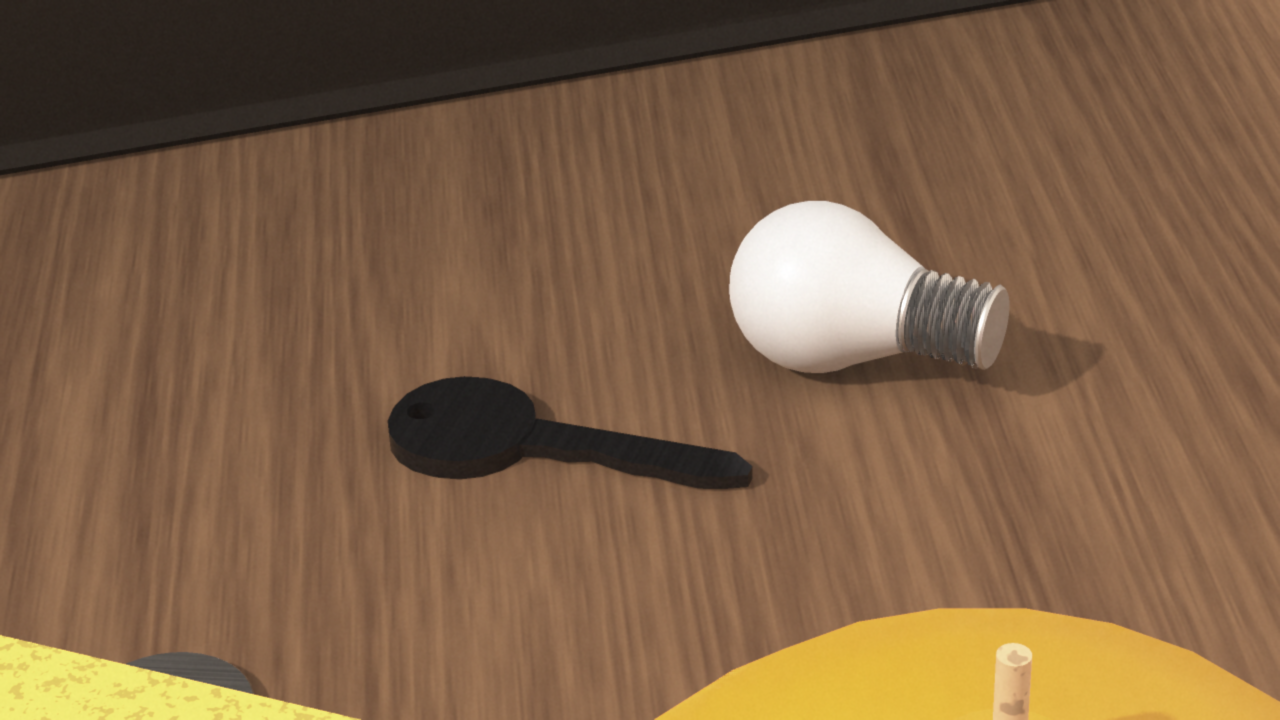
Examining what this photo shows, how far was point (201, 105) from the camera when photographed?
1.397ft

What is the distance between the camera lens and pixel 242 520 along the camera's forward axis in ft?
1.134

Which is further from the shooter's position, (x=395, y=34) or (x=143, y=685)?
(x=395, y=34)

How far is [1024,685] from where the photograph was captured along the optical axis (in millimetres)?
185

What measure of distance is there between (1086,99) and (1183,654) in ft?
0.772

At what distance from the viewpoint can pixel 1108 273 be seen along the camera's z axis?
389 mm

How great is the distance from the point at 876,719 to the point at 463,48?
0.831 feet

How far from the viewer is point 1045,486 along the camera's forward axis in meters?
0.346

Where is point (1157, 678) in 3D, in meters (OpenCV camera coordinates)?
(0.039, 0.024, 0.201)

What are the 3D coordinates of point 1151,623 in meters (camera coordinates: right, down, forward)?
(0.062, 0.032, 0.322)

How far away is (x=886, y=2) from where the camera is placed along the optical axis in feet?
1.487

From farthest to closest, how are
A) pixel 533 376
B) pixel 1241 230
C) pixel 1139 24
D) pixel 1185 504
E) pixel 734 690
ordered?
pixel 1139 24
pixel 1241 230
pixel 533 376
pixel 1185 504
pixel 734 690

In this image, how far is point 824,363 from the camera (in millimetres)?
361

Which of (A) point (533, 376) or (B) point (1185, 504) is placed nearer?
(B) point (1185, 504)

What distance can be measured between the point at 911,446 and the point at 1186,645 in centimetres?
5.2

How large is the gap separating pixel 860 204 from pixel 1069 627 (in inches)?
7.96

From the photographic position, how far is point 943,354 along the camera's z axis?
35.6cm
